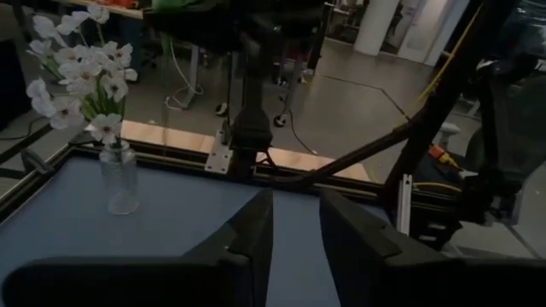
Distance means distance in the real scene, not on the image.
distance from point column 164, row 118 to point column 250, row 169: 81.5 inches
depth order point column 164, row 118 vs point column 400, row 119 - farther: Point column 400, row 119
depth order point column 145, row 205 vs point column 235, row 182 - farther: Point column 235, row 182
point column 430, row 49 vs point column 358, row 251 closest: Point column 358, row 251
point column 250, row 169 depth estimate: 25.2 inches
distance from point column 430, row 49 to point column 145, row 205: 243.6 inches
point column 358, row 251 → point column 235, row 182 length: 22.9 inches
